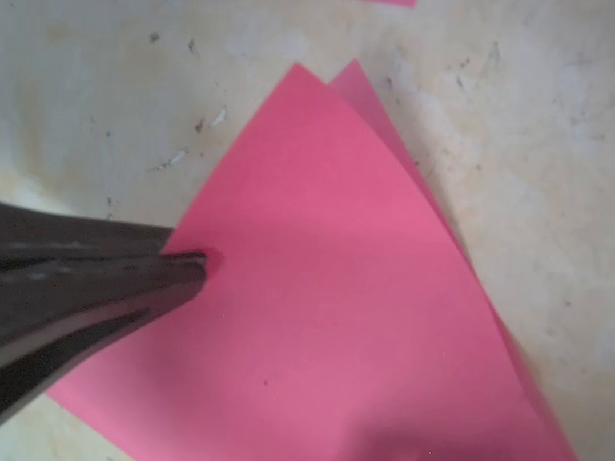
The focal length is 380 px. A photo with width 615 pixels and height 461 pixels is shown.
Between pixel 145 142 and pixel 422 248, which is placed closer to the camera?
pixel 422 248

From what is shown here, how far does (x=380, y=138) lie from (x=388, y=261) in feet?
0.09

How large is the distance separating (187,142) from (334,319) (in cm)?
7.9

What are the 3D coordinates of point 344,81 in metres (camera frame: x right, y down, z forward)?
(0.010, -0.036, 0.104)

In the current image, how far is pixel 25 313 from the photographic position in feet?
0.23

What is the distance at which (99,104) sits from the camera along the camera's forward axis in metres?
0.17

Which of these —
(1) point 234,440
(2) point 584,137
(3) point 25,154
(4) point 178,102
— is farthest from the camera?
(3) point 25,154

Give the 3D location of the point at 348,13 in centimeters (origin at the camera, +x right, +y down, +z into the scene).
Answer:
(1.2, -5.3, 10.6)

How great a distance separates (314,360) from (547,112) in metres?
0.08

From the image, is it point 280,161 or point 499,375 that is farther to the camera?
point 280,161

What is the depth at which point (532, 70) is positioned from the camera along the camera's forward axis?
0.08 metres

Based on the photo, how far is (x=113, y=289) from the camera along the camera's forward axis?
0.09 meters

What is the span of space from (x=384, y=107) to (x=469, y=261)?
0.04m

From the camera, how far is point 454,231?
0.286 feet

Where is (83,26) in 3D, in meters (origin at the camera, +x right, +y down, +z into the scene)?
(-0.086, -0.074, 0.174)

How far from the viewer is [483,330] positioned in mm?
79

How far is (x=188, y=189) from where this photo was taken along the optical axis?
0.14 metres

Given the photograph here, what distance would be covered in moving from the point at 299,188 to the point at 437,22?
50mm

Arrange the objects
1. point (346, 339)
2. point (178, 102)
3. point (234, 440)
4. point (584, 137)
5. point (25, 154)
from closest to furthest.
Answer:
1. point (584, 137)
2. point (346, 339)
3. point (234, 440)
4. point (178, 102)
5. point (25, 154)

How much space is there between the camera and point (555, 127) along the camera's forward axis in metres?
0.08

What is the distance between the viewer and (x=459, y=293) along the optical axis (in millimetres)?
82

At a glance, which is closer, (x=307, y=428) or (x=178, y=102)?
(x=307, y=428)

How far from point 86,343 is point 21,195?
0.427 feet
